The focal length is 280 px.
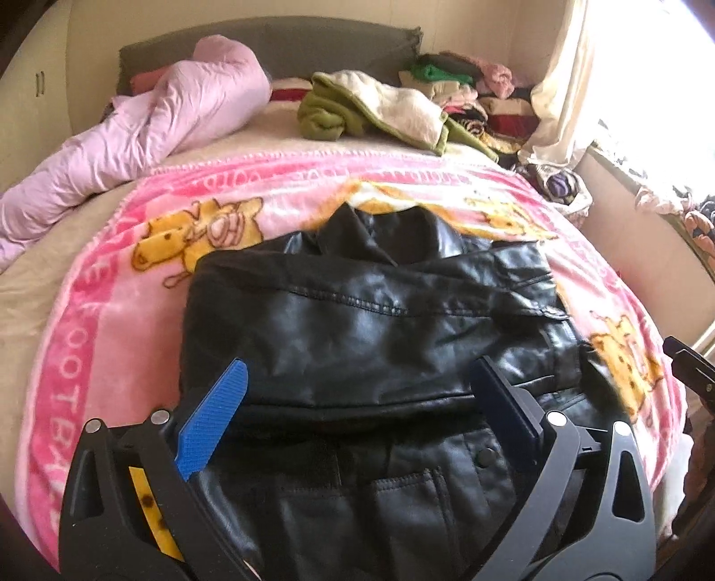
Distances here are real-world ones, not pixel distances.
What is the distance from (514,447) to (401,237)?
1.006ft

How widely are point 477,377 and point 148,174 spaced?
74.7 centimetres

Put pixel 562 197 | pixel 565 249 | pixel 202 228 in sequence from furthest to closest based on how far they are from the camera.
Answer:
pixel 562 197 → pixel 565 249 → pixel 202 228

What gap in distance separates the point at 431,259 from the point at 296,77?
1743mm

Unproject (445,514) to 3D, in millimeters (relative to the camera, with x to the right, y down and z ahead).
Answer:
(63, 164, 138)

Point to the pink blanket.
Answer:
[111,322]

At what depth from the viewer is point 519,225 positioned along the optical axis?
0.484 m

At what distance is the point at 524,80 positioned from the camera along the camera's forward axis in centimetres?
123.6

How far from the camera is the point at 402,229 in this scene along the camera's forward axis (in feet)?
1.207

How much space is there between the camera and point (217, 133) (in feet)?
2.260

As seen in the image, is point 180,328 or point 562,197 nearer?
point 180,328

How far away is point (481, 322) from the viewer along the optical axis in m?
0.253

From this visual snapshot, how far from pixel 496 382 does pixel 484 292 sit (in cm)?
20.1

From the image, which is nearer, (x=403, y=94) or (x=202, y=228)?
(x=202, y=228)

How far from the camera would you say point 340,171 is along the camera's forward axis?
0.529 metres

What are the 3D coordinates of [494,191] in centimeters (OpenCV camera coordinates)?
(34.9, -23.7, 60.9)

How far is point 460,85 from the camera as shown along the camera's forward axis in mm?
1233

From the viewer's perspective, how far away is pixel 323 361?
0.202 metres
